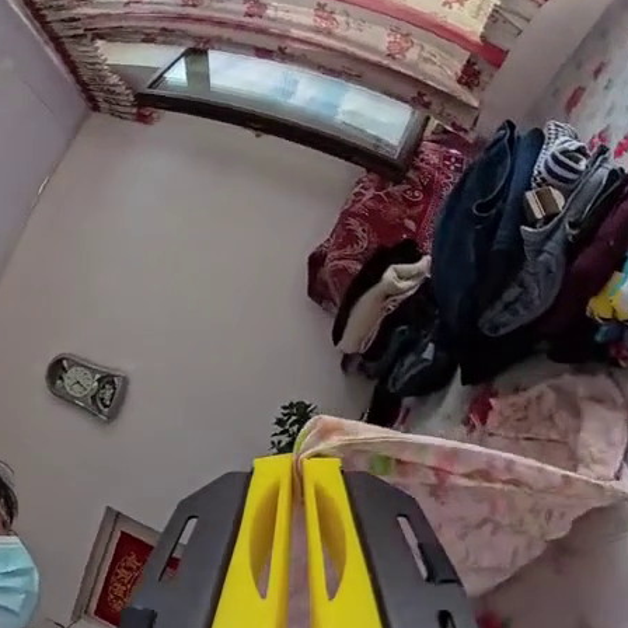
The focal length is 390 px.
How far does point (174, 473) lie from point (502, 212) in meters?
2.342

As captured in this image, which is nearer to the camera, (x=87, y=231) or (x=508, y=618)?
(x=508, y=618)

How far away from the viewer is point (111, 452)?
2293 millimetres

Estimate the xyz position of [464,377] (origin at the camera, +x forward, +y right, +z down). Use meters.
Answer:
(1.203, 0.478, 0.177)

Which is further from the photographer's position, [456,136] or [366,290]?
[456,136]

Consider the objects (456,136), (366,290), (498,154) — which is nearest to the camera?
(498,154)

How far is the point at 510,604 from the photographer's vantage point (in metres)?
0.493

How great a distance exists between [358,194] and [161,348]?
1.503 m

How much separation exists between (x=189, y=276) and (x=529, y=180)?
2218 millimetres

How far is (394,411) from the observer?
1.902m

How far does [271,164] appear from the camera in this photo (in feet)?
8.872

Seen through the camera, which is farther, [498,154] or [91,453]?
[91,453]

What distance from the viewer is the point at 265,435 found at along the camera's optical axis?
2.331 meters

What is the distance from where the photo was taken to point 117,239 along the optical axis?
2591 millimetres

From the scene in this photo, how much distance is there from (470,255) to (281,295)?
181.9 centimetres

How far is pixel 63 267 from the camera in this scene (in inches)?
100.46

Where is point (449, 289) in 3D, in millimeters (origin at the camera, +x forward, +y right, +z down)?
(921, 313, -69)

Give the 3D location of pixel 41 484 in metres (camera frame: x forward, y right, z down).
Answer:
(2.231, -2.002, 1.084)

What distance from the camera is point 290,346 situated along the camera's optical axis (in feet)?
8.060

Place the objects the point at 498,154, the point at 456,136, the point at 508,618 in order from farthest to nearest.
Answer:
the point at 456,136, the point at 498,154, the point at 508,618

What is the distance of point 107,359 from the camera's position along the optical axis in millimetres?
2416

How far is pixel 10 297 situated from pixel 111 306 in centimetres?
92.2

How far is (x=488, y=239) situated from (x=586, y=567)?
55.0 centimetres
